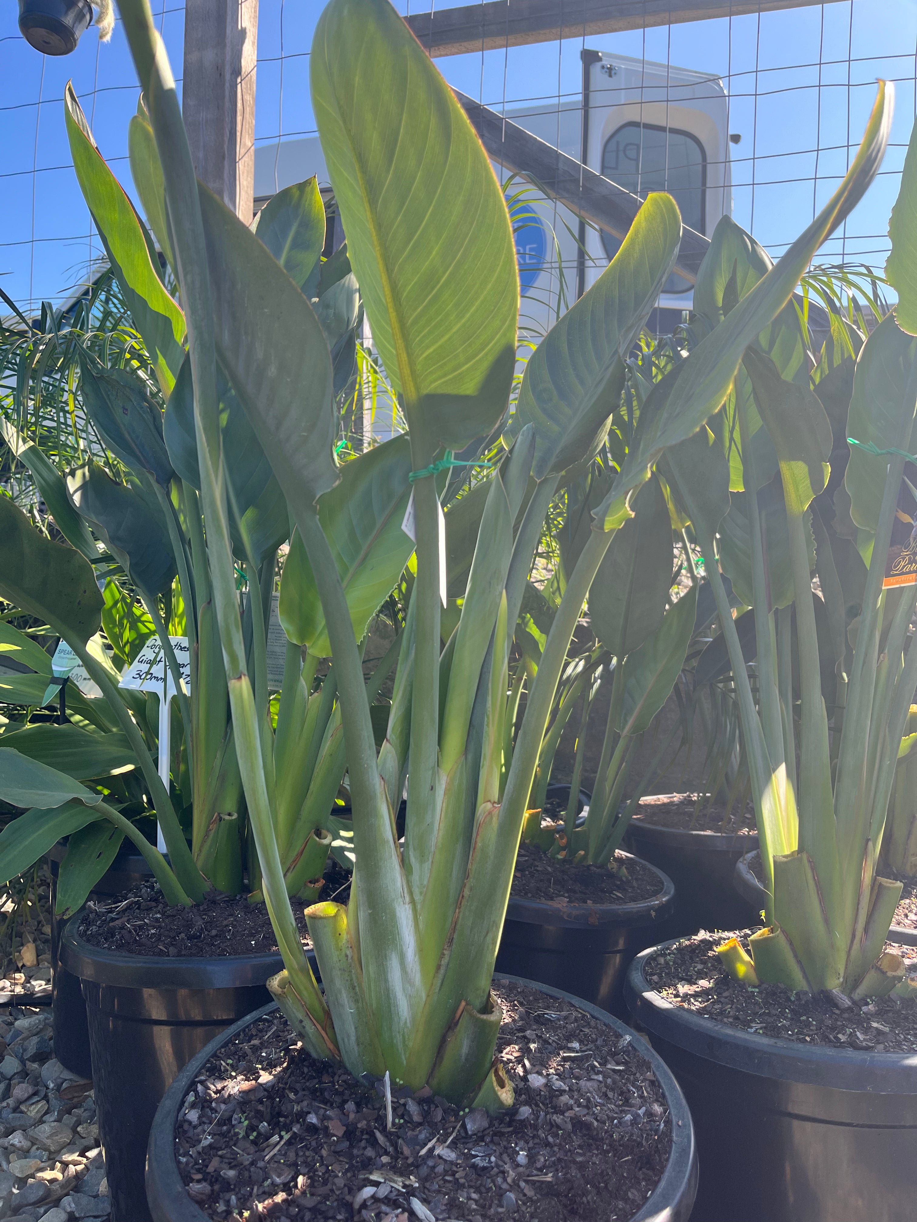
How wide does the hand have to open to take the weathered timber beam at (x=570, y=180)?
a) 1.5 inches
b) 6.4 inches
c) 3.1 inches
c)
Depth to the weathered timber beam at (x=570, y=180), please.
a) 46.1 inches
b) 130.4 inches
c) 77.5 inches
c)
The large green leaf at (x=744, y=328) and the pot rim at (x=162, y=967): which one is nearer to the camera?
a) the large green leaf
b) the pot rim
a)
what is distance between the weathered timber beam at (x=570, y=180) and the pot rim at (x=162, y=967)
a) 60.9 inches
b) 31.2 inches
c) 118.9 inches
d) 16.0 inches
a)
